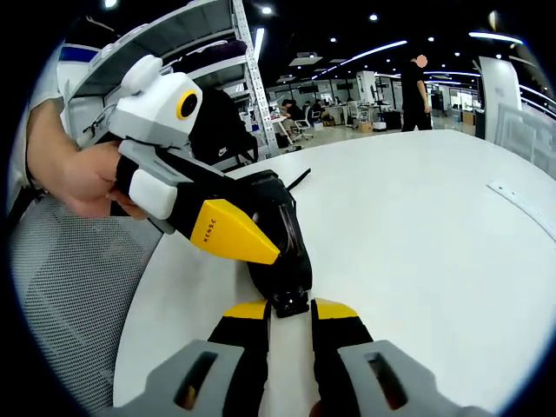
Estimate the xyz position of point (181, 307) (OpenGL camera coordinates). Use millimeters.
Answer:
(-101, -92, -141)

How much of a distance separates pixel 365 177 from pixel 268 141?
29.22 inches

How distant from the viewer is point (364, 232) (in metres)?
0.18

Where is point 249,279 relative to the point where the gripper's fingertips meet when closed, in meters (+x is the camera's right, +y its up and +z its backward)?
(-0.037, 0.001, -0.036)

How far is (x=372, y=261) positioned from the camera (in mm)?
144

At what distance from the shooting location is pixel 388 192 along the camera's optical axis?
0.754 feet

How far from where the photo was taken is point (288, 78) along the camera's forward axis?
15.263 feet

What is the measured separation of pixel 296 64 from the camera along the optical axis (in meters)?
4.28

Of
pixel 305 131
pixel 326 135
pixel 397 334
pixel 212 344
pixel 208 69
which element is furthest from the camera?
pixel 305 131

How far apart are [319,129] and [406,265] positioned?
5.13 meters

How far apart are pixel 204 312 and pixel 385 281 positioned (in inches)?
6.09

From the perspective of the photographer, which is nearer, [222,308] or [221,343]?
[221,343]

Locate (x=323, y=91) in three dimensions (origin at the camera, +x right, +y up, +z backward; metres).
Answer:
(1.192, 3.796, -4.755)

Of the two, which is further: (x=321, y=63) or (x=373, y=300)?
(x=321, y=63)

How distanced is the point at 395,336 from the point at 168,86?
23.9 centimetres

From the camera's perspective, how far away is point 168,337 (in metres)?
0.11

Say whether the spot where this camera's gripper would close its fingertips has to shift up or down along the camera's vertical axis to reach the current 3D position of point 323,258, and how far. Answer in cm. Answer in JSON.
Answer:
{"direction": "up", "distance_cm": 2.1}

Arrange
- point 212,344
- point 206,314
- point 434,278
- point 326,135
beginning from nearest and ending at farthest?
point 212,344
point 434,278
point 206,314
point 326,135

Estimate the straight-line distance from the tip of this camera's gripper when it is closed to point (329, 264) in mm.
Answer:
49

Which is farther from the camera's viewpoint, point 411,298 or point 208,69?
point 208,69

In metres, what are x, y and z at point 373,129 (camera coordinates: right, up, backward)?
(2.096, 1.981, -3.685)

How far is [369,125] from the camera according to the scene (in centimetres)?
367.1

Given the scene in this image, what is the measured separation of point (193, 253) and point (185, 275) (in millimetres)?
39

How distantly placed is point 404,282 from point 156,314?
233mm

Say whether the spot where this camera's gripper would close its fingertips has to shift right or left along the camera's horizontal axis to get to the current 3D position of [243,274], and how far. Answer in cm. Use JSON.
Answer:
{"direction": "left", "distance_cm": 4.4}

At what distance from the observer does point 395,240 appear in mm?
156

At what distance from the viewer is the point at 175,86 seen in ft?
0.32
